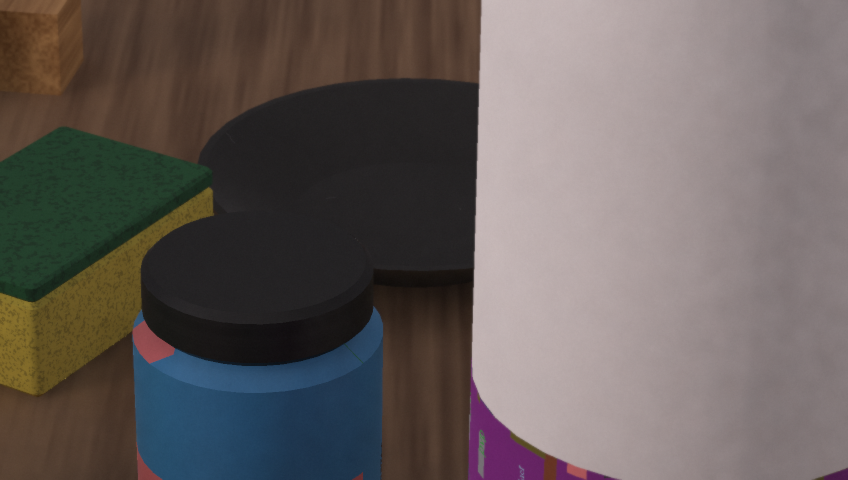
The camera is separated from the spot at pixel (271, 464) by 69.1 centimetres.
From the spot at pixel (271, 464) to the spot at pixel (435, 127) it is 30.9 centimetres.
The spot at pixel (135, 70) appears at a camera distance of 104.9 centimetres.
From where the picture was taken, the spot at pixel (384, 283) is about 89.8 centimetres away.
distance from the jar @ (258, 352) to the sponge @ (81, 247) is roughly 17.3 centimetres
